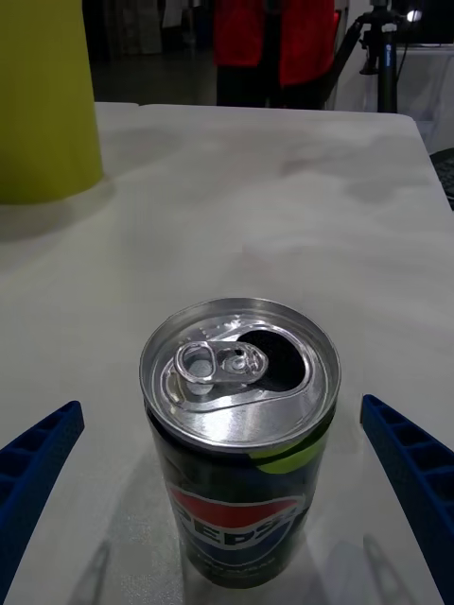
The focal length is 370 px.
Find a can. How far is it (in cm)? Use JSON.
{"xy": [240, 419], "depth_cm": 8.7}
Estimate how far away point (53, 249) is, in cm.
35.4
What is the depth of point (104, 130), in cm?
69.9
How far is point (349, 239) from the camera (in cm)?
35.7
